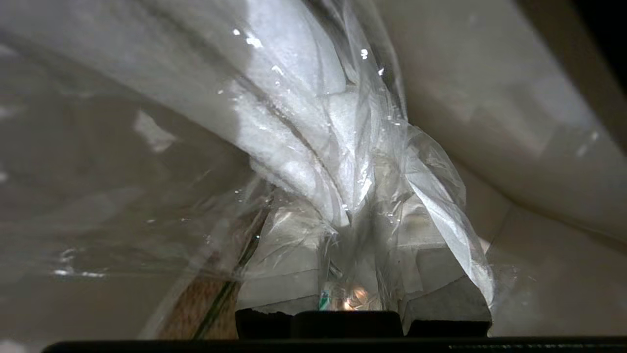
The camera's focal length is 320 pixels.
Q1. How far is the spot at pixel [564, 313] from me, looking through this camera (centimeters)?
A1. Roughly 28.4 centimeters from the viewpoint.

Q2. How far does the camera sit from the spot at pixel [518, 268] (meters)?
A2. It's about 0.322 meters away.

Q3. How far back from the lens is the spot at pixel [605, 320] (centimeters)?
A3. Approximately 26.4 centimeters.

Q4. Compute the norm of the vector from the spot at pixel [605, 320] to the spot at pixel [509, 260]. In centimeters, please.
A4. Close to 8.5 centimeters.

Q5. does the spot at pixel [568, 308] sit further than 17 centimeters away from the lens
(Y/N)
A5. Y

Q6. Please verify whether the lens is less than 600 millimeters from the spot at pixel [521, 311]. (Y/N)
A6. Y

